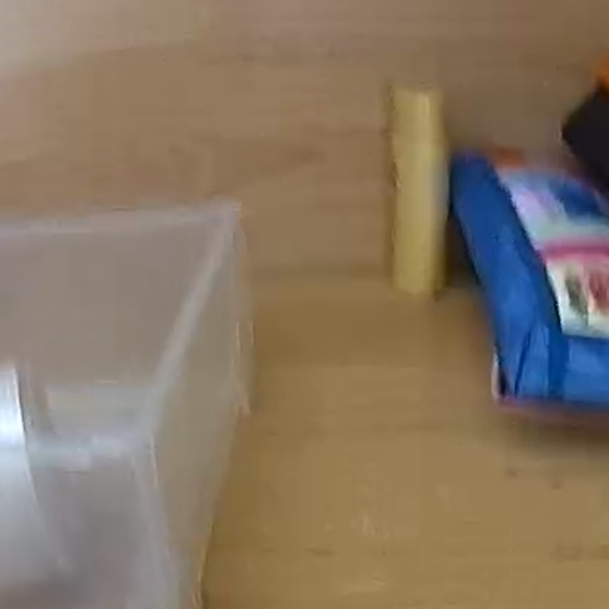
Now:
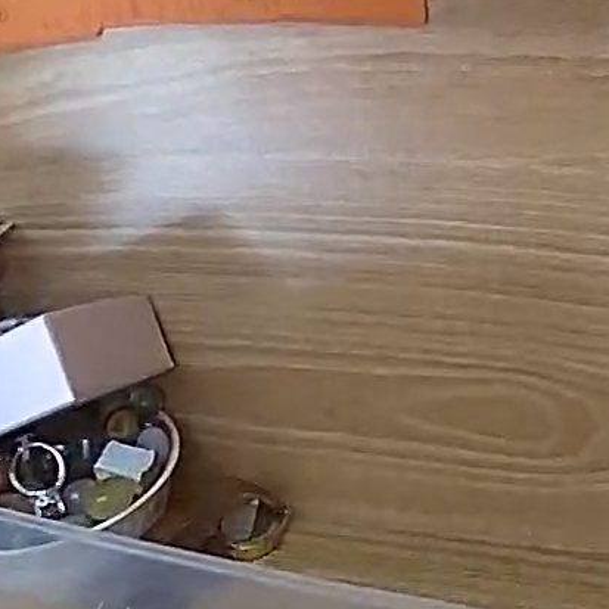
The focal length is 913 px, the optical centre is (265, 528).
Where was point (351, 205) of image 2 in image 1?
[3, 32]
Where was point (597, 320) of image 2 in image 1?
[188, 81]
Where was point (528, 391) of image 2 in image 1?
[147, 146]
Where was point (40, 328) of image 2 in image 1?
out of view
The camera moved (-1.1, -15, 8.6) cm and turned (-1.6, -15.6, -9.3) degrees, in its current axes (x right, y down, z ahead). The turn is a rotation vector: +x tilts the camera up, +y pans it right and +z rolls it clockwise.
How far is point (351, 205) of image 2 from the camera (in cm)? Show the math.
Match in image 1: (3, 32)
Lens distortion: too large to triangulate
Depth by eye ≈ 31.2 cm
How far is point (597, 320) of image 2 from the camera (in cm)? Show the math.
Match in image 1: (188, 81)
Lens distortion: too large to triangulate
Depth by eye ≈ 30.7 cm
